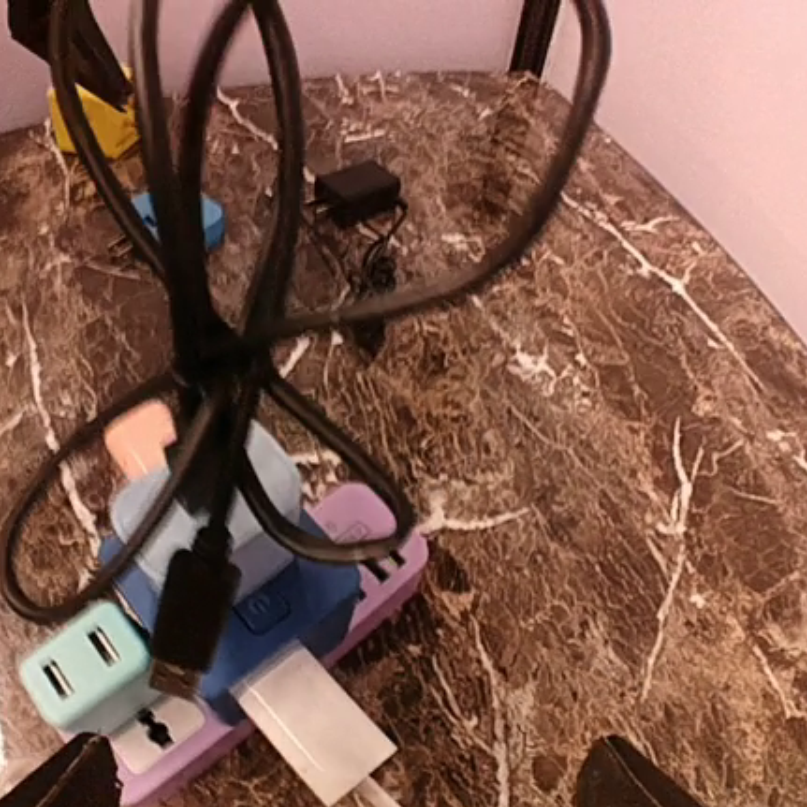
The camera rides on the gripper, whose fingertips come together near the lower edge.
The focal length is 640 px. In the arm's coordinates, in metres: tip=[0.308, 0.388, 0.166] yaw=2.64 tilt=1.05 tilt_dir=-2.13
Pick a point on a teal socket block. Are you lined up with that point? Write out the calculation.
Teal socket block: pixel (87, 678)
Going straight down, the gripper lands at: (326, 803)
Offset right in the image ≈ -0.072 m
Offset up in the image ≈ 0.031 m
Image right, in the arm's axes = (cos(yaw), sin(yaw)) = (cos(2.64), sin(2.64)) = (-0.877, 0.481)
Image up, in the arm's axes = (-sin(yaw), cos(yaw)) = (-0.481, -0.877)
Move = offset right · image right + offset up · image up = -0.072 · (-0.877, 0.481) + 0.031 · (-0.481, -0.877) = (0.048, -0.062) m
New position = tip + move = (0.308, 0.388) + (0.048, -0.062) = (0.356, 0.326) m
Distance to move = √(0.048² + (-0.062)²) = 0.078 m
Lined up (within 0.02 m)? 0.078 ≥ 0.02, so no
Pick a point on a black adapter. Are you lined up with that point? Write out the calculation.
Black adapter: pixel (360, 191)
Going straight down, the gripper lands at: (326, 803)
Offset right in the image ≈ 0.017 m
Offset up in the image ≈ 0.355 m
Image right, in the arm's axes = (cos(yaw), sin(yaw)) = (cos(2.64), sin(2.64)) = (-0.877, 0.481)
Image up, in the arm's axes = (-sin(yaw), cos(yaw)) = (-0.481, -0.877)
Move = offset right · image right + offset up · image up = 0.017 · (-0.877, 0.481) + 0.355 · (-0.481, -0.877) = (-0.186, -0.303) m
New position = tip + move = (0.308, 0.388) + (-0.186, -0.303) = (0.122, 0.085) m
Distance to move = √((-0.186)² + (-0.303)²) = 0.356 m
Lined up (within 0.02 m)? 0.356 ≥ 0.02, so no
